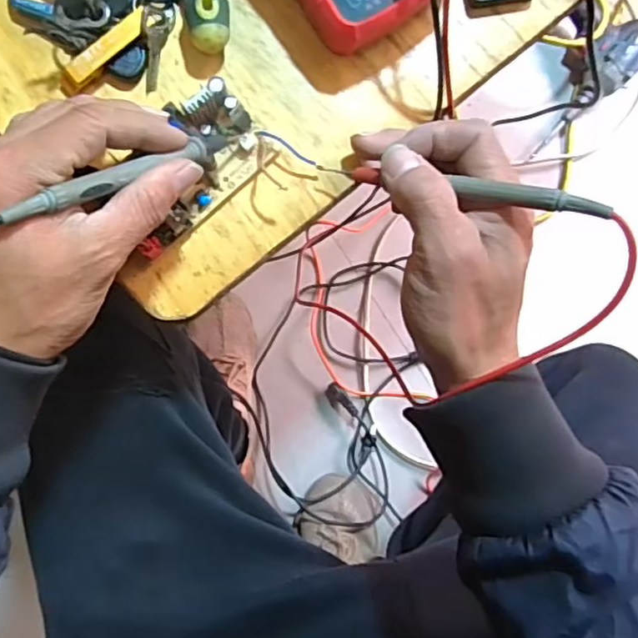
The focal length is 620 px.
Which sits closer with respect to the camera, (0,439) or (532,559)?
(0,439)

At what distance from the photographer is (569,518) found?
0.294m

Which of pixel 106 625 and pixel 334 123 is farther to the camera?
pixel 106 625

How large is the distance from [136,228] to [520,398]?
0.647 feet

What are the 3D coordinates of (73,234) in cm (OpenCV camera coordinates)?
(-10.4, -3.6, 25.4)

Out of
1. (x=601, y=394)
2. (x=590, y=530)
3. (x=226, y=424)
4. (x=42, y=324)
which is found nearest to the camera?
(x=42, y=324)

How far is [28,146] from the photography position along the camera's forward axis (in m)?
0.244

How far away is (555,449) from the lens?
30.7cm

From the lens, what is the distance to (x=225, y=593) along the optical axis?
1.371 feet

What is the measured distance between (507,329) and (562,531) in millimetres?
94

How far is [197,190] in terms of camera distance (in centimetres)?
33.8

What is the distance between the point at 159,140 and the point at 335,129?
0.376 ft

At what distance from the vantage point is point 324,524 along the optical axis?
2.689ft

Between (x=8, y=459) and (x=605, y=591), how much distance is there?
27.2cm

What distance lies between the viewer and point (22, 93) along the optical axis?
0.336 meters

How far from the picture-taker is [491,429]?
30.9cm

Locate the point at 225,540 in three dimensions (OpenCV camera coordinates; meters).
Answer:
(-0.064, 0.148, 0.424)

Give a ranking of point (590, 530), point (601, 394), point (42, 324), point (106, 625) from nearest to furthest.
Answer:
point (42, 324), point (590, 530), point (106, 625), point (601, 394)

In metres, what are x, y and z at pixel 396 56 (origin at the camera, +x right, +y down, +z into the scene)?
(0.045, -0.155, 0.355)

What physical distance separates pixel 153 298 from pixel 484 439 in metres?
0.190

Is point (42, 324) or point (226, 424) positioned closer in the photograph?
point (42, 324)

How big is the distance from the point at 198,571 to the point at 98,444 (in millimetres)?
107

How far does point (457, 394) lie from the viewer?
315mm
